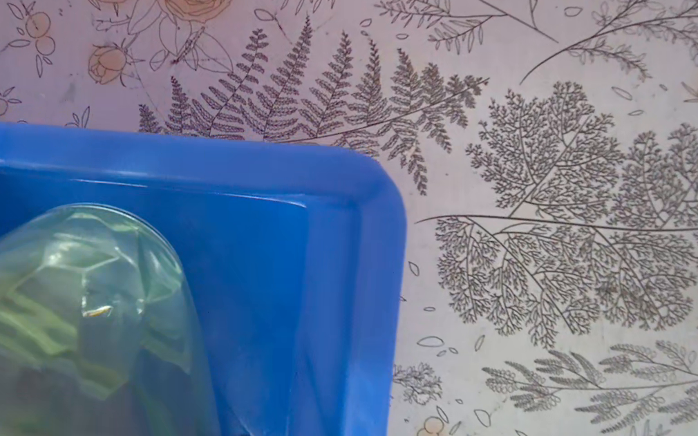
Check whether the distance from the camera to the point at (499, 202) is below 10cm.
No.

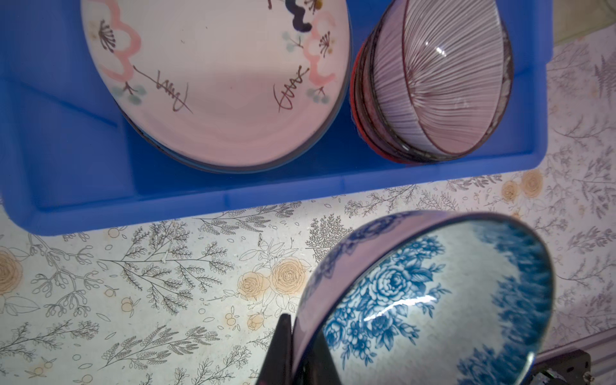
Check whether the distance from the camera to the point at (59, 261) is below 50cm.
Yes.

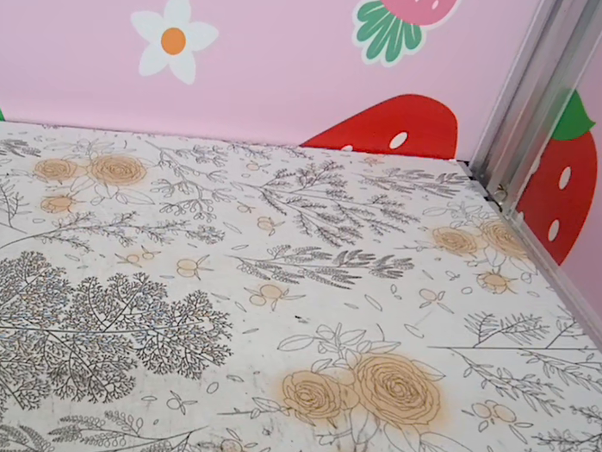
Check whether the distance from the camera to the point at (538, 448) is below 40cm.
Yes.

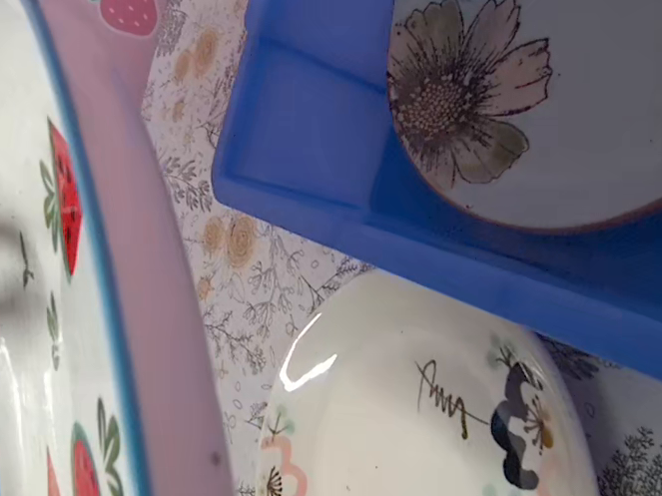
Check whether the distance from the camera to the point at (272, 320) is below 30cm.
No.

